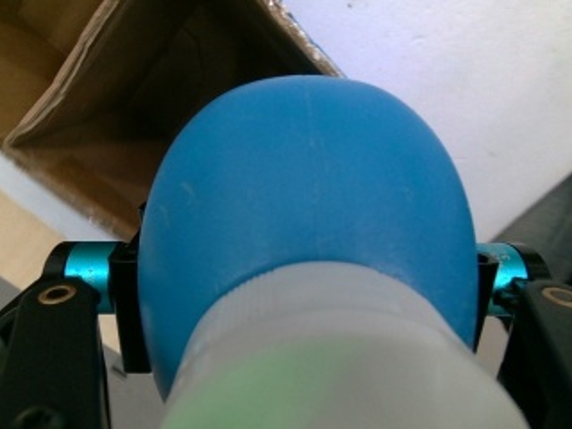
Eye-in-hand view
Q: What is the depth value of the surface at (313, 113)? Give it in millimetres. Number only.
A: 87
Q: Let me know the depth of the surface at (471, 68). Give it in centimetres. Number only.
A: 29.6
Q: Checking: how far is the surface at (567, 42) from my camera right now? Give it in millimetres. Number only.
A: 296
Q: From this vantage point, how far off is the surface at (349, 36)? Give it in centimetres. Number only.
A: 27.9
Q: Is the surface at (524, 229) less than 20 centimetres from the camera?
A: No.
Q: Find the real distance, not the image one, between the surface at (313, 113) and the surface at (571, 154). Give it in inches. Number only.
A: 12.8
